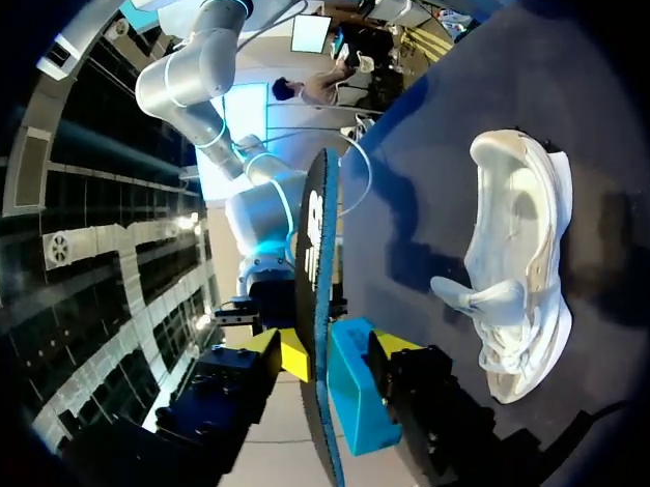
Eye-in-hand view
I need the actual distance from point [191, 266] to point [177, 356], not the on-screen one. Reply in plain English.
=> A straight line from point [191, 266] to point [177, 356] would be 8.9 ft long.
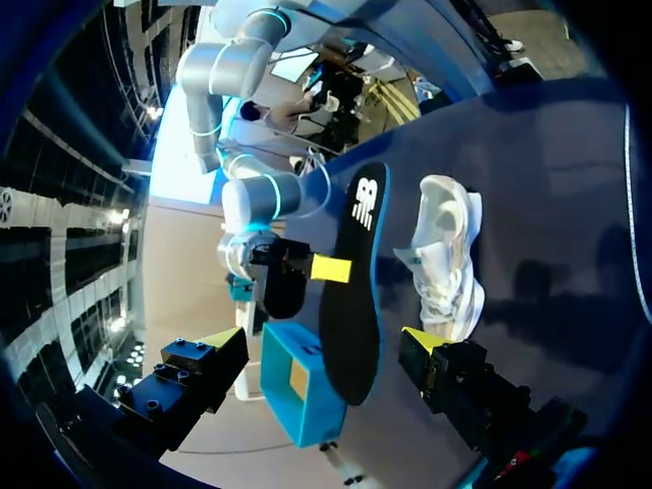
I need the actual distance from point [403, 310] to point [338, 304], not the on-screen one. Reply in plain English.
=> A straight line from point [403, 310] to point [338, 304] would be 0.9 ft long.
